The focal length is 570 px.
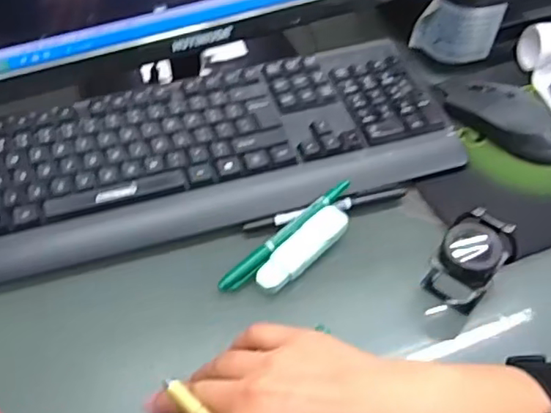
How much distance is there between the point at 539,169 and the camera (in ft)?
1.73

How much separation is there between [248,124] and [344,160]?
89mm

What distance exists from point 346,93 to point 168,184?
0.19 meters

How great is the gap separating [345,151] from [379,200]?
51mm

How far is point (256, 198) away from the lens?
0.47 metres

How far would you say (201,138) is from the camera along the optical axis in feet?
1.61

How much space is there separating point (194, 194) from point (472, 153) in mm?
265

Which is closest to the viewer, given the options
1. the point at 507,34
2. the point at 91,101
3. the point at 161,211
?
the point at 161,211

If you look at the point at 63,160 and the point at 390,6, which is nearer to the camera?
the point at 63,160

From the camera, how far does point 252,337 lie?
13.22 inches

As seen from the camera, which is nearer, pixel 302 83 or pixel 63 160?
pixel 63 160

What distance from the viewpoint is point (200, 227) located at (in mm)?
465

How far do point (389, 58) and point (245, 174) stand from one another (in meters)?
0.20

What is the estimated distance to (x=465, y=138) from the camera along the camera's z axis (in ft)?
1.82

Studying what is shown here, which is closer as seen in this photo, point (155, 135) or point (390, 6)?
point (155, 135)

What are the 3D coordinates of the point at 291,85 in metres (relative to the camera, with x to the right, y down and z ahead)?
(0.015, -0.113, 0.535)

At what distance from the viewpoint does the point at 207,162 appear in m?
0.48

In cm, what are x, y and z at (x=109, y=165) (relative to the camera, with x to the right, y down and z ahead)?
(-13.9, -3.5, 47.1)

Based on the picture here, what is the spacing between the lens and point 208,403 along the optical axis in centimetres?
30.8

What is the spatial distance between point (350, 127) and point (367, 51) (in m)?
0.11

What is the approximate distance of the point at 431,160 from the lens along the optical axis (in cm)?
50.9

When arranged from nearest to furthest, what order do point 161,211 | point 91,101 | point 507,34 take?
point 161,211, point 91,101, point 507,34

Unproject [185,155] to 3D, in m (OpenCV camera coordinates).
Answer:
(-0.077, -0.043, 0.480)
